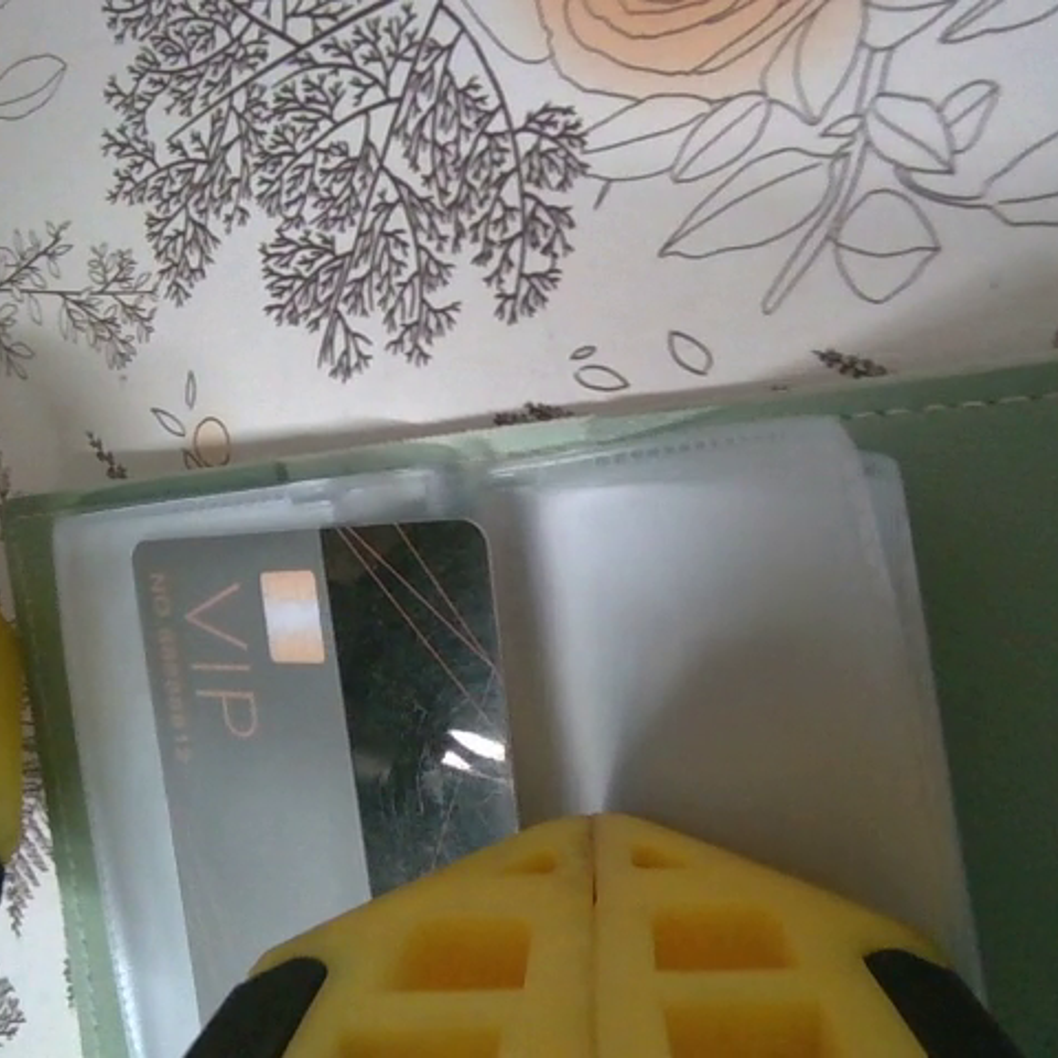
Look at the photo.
Q1. Longest side of the thin leaf near column 779, row 188 — how long?
A1. At its longest, the thin leaf near column 779, row 188 measures roughly 0.016 m.

Q2. How far back from the lens is the thin leaf near column 779, row 188?
A2. Measured from the camera, the thin leaf near column 779, row 188 is 0.082 m away.

